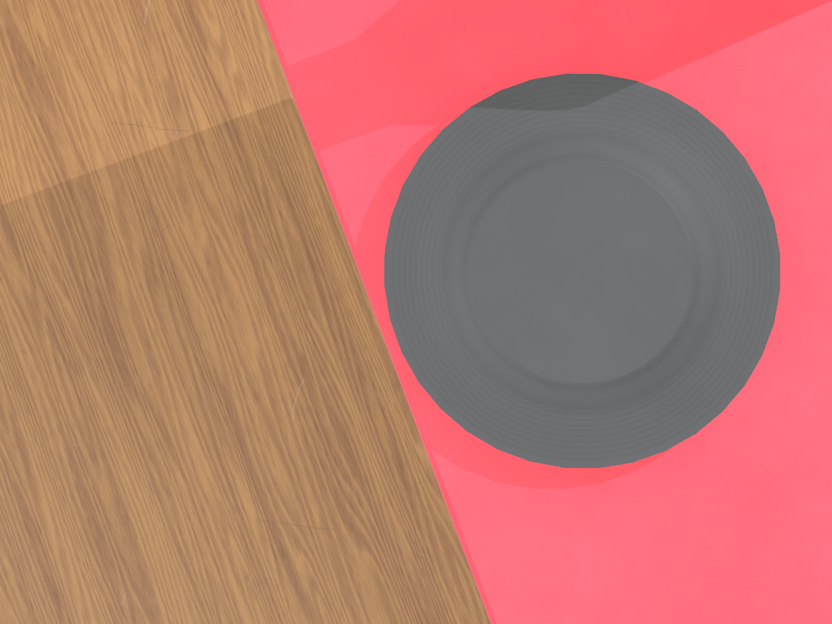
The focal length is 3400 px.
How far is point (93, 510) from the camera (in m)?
2.384
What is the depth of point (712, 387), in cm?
155.5
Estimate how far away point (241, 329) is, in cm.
239.6
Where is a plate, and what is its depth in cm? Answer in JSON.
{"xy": [582, 270], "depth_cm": 156.8}
